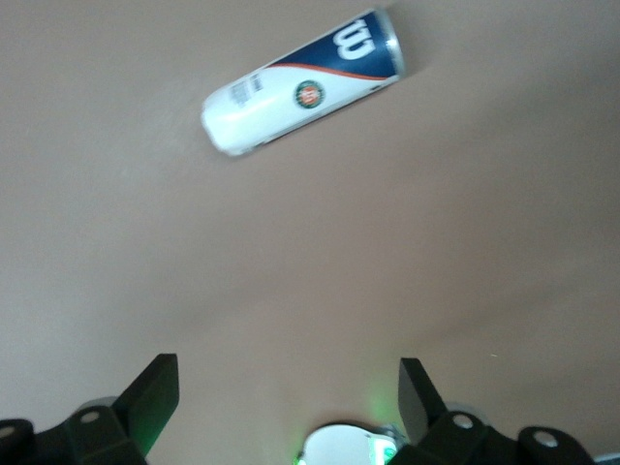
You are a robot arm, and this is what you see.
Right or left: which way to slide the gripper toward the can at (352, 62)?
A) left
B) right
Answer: B
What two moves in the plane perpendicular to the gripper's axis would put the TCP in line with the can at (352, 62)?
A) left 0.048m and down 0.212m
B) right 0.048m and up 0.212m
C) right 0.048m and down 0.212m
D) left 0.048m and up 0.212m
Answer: B
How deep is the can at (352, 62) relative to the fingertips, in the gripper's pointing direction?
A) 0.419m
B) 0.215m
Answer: B
